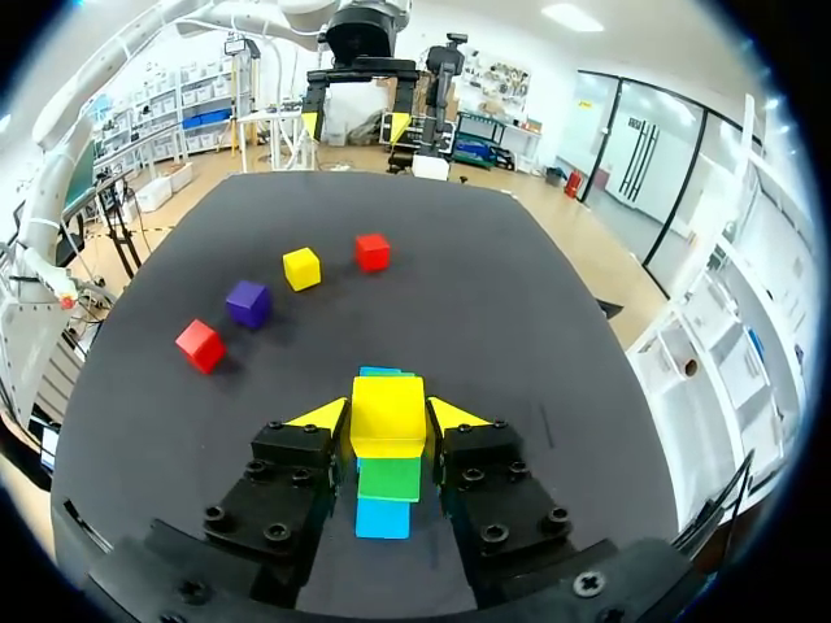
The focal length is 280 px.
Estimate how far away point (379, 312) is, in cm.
27.2
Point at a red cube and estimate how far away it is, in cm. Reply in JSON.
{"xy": [200, 343], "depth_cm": 18.0}
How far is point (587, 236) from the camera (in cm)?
250.3
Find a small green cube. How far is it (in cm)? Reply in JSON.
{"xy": [387, 479], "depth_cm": 11.4}
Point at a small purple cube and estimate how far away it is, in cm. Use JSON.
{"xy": [249, 299], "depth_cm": 22.0}
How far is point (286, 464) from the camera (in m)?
0.063
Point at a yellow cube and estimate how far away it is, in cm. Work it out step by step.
Position in the image: (301, 265)
Opposite edges: (286, 274), (320, 263)
Size in pixels = sqrt((320 - 286)^2 + (274 - 263)^2) = 36 px
Actual size: about 3.6 cm
Distance = focal length * actual size / size in pixels = 280 * 3.6 / 36 = 28.0 cm
